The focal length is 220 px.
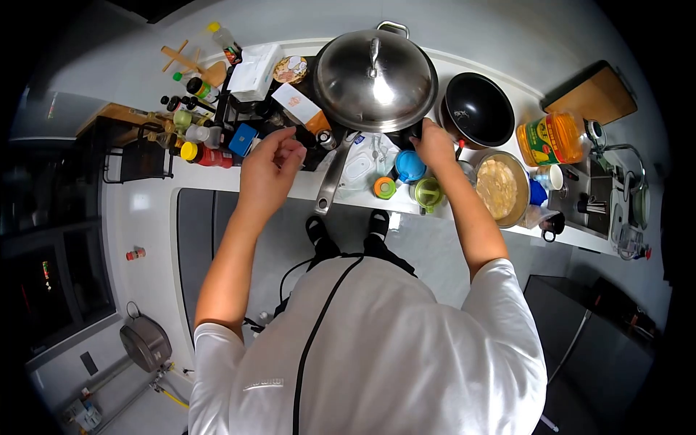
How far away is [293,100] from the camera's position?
0.48 m

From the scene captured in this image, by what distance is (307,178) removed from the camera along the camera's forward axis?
0.66m

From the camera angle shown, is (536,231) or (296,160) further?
(536,231)

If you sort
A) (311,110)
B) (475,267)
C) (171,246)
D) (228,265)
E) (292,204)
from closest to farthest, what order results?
(228,265) < (475,267) < (311,110) < (171,246) < (292,204)

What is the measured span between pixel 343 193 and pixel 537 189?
704 millimetres

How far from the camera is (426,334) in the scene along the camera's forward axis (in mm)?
231

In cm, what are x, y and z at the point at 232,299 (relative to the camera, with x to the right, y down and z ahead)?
(-17.5, 11.7, 32.3)

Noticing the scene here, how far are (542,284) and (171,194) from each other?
270.4cm

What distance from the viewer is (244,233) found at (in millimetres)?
315

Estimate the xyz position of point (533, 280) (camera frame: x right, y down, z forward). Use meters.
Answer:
(1.637, 0.443, 1.291)

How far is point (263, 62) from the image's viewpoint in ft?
1.70

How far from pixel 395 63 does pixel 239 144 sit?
0.45 metres

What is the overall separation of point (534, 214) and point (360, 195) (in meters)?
0.59

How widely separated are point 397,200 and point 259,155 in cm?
46.8

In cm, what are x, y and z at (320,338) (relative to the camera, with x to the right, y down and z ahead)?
(-2.2, 13.8, 25.3)

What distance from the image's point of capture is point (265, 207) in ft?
1.03

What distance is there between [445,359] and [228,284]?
1.058 feet

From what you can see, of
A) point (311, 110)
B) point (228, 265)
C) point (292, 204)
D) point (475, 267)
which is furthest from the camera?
point (292, 204)

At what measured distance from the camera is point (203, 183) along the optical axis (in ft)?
3.38

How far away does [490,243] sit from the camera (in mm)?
344

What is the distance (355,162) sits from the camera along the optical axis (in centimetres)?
63.1

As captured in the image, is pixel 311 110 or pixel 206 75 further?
pixel 206 75
